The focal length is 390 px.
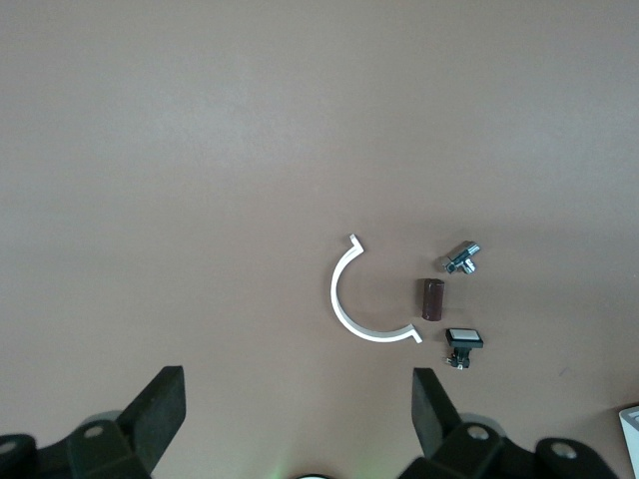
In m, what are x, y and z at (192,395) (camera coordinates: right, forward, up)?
(-0.229, 0.676, -0.267)

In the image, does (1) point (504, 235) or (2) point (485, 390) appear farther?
(2) point (485, 390)

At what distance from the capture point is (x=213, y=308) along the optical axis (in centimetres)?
64.2

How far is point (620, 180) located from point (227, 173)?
0.586 m

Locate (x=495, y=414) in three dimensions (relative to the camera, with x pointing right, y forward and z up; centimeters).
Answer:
(29.2, 64.9, -28.9)

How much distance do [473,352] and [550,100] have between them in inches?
15.75

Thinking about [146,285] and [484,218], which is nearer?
[484,218]

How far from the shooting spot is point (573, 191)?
0.571 m

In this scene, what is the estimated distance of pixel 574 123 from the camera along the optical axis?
21.76 inches

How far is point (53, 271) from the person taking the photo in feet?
2.117

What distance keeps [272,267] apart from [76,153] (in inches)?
14.04

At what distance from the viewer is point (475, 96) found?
55.4 cm

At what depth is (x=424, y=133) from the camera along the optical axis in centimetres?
56.8

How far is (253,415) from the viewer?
67.7 centimetres

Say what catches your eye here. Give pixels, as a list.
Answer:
- white half ring [344,316]

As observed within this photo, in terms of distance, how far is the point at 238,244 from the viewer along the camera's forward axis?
0.618 m

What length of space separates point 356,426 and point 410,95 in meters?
0.549

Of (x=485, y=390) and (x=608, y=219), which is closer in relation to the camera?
(x=608, y=219)
